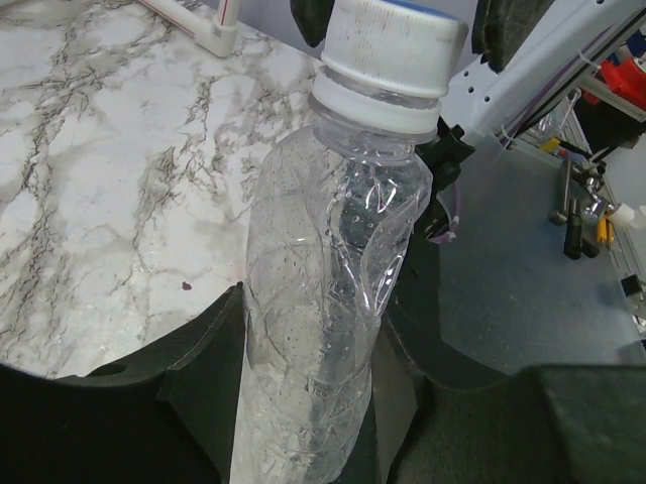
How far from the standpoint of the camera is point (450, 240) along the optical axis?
549mm

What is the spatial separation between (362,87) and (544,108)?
752 millimetres

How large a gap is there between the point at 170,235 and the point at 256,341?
29.6 cm

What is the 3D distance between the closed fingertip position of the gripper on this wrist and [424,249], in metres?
0.395

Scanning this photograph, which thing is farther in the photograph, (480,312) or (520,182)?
(520,182)

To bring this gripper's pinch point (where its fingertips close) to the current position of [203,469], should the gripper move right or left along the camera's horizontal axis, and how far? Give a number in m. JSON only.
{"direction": "left", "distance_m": 0.021}

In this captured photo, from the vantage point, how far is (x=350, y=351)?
11.6cm

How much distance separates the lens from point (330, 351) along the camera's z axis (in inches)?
4.55

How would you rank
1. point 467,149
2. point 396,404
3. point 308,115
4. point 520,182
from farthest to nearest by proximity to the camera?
point 520,182
point 308,115
point 467,149
point 396,404

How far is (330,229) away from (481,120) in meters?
0.351

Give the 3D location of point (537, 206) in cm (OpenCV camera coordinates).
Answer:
(36.9, -7.1, 68.6)

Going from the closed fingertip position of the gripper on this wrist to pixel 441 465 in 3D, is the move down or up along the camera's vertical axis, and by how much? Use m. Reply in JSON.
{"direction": "down", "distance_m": 0.017}

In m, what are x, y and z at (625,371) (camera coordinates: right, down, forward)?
(0.026, 0.011, 0.034)

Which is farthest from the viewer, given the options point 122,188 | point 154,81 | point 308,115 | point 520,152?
point 520,152

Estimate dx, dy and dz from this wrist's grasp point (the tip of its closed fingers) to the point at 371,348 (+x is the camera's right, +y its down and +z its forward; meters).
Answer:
(0.020, 0.012, -0.030)

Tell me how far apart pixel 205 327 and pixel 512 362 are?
1.562 feet

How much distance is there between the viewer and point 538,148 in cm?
79.9

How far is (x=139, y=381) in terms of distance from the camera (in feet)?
0.212

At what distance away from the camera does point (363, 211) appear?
0.330 ft

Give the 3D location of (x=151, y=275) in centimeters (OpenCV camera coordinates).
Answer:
(-16.0, 2.6, 36.1)

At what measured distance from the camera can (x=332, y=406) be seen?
12.9cm

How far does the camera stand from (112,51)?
0.476 m

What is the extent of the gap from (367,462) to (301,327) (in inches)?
11.80

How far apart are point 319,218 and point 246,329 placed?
0.169 feet

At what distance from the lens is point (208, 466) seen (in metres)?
0.093

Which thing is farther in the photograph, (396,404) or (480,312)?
(480,312)

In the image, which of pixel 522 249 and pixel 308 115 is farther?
pixel 522 249
